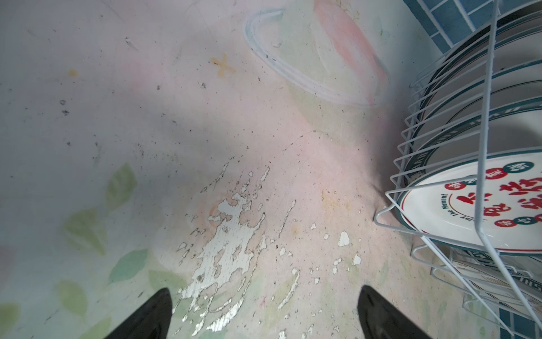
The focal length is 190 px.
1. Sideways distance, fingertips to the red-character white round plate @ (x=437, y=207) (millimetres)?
right by 216
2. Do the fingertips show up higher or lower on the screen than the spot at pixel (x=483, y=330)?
higher
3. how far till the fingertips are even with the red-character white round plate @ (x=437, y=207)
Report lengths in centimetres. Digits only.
13.2
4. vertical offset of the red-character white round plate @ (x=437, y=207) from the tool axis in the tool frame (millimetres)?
down by 39
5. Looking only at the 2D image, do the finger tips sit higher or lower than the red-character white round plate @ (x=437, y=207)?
lower
